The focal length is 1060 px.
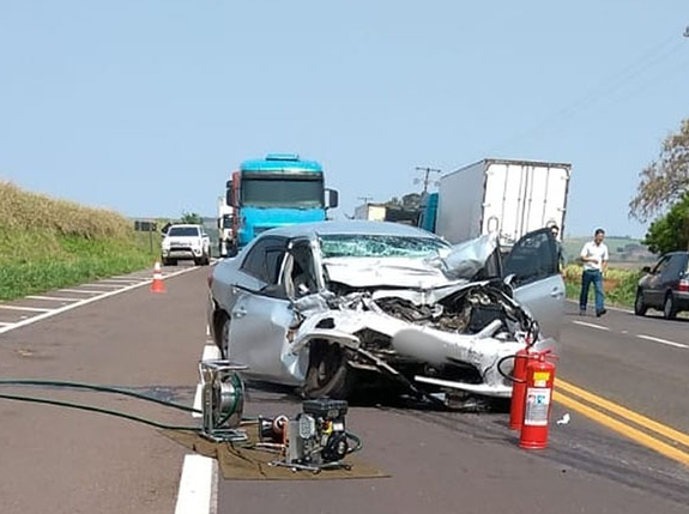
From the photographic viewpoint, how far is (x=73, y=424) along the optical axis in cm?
793

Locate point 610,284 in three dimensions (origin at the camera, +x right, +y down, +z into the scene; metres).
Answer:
(12.31, 1.27, 49.42)

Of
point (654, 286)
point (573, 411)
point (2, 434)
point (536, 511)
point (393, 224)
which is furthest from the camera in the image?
point (654, 286)

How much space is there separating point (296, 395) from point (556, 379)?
11.3ft

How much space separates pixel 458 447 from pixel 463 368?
1278 millimetres

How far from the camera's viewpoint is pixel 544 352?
8.23 m

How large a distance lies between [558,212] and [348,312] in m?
19.9

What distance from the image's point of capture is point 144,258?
5345cm

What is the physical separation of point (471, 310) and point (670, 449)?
83.1 inches

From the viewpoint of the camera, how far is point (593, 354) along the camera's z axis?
1465 cm

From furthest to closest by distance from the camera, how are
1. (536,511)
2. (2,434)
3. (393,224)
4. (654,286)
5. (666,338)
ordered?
(654,286), (666,338), (393,224), (2,434), (536,511)

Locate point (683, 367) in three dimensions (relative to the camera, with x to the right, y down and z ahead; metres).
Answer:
(4.31, 1.40, 13.63)

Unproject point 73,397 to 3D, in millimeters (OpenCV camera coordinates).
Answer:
(-2347, 1214, 9177)

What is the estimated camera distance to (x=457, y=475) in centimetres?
674

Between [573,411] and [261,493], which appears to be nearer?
[261,493]

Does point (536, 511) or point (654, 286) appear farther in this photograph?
point (654, 286)

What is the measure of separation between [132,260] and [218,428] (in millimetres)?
39290

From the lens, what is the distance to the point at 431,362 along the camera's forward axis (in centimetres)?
865

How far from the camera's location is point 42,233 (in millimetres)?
42639

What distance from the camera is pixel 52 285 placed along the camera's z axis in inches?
974

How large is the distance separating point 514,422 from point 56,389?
160 inches

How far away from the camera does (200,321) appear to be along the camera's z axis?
17124 millimetres

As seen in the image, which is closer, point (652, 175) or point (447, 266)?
point (447, 266)
